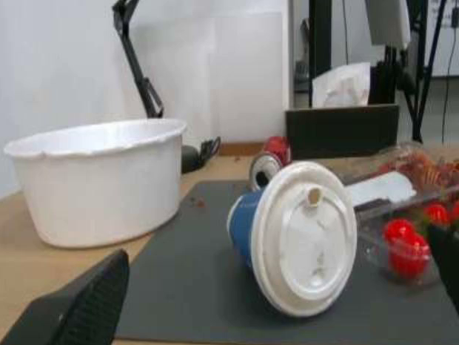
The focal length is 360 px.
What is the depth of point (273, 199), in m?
0.260
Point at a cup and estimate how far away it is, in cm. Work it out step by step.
Position in the image: (293, 236)
Edge pixels: (254, 272), (352, 207)
Apparent size = sqrt((352 - 254)^2 + (272 - 207)^2) = 118 px
Physical size ≈ 8.6 cm
Distance from the camera = focal length * physical size / apparent size = 360 * 8.6 / 118 = 26.2 cm
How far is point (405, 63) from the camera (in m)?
1.953
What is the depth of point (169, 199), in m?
0.469
